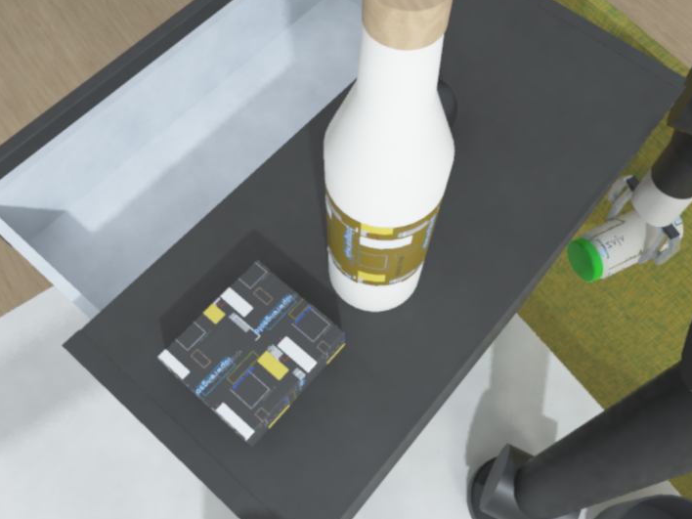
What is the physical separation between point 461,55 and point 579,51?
0.094 m

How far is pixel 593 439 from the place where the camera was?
19.55 inches

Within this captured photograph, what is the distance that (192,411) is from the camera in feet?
1.217

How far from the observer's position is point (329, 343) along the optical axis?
0.361 m

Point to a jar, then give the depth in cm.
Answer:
(614,245), 81.7 cm

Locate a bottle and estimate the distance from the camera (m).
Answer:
[389,146], 0.252 m

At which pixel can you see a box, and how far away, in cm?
[253, 351], 35.9 cm

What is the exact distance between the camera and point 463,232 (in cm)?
42.3

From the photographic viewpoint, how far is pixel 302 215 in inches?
16.84

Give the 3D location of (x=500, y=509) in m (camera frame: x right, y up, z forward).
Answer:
(0.178, -0.287, 0.705)

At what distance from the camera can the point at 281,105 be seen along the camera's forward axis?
1.934ft

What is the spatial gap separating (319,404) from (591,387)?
1197 mm

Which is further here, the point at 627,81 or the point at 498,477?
the point at 498,477

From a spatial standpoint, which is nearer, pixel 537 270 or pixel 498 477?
pixel 537 270

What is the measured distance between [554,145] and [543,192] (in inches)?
1.65

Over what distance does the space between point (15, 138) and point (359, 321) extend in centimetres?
29.6

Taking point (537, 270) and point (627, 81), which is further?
point (627, 81)

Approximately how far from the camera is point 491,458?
861mm

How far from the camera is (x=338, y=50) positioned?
618 millimetres

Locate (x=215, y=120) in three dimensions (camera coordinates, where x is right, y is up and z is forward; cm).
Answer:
(-12.1, 12.8, 58.1)
